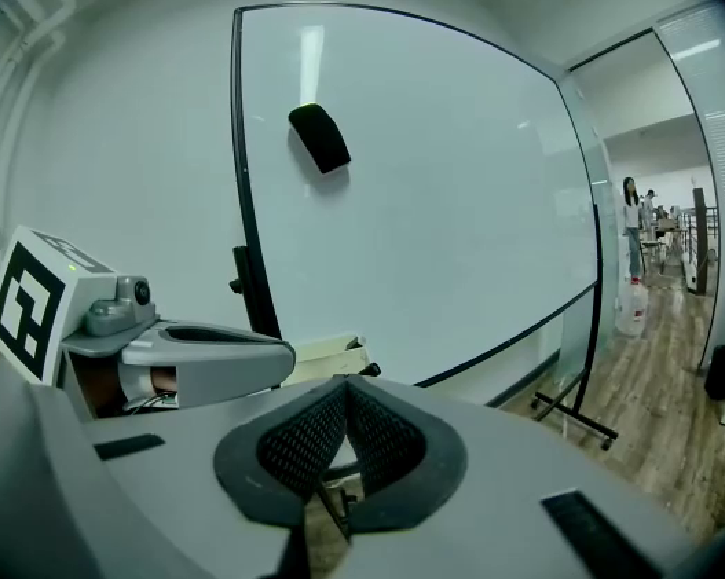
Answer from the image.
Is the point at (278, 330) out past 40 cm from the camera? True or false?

False

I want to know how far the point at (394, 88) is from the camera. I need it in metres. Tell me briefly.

The point at (394, 88) appears at a camera distance of 0.315 m.

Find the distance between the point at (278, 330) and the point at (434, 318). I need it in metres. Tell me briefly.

Measured point to point, the point at (278, 330) and the point at (434, 318) are 0.288 m apart.

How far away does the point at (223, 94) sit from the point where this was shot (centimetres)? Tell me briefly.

The z-distance from the camera to the point at (223, 94) is 45.7 cm.

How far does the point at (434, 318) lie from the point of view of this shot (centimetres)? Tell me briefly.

From where the picture was taken, the point at (434, 318) is about 40.3 cm away.

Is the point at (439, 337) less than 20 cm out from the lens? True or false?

False

